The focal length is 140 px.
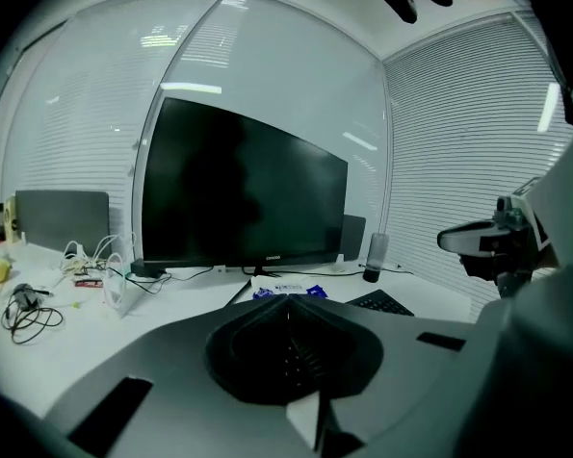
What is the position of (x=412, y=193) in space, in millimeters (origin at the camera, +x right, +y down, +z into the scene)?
(724, -197, 658)

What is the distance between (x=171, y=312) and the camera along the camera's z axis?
0.819 ft

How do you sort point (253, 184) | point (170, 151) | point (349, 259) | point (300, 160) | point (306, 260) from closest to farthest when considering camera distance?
point (170, 151) → point (253, 184) → point (300, 160) → point (306, 260) → point (349, 259)

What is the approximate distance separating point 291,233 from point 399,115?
1082 millimetres

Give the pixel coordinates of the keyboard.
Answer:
(381, 304)

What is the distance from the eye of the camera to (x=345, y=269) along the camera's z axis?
61.1 cm

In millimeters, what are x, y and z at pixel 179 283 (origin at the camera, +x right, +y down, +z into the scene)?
(-310, 160, 355)

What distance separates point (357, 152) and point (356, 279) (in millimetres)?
647

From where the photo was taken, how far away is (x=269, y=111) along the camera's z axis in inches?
18.94

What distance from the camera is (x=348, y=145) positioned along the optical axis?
2.138ft

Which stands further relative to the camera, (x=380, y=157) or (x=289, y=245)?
(x=380, y=157)

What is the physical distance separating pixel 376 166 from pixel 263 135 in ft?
2.436

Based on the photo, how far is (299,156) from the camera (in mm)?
391

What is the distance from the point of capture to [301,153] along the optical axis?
1.297 ft

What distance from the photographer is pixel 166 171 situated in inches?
8.88

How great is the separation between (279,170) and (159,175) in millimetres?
277

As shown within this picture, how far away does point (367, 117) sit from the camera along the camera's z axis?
66.2cm

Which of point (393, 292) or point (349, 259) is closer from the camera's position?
point (393, 292)
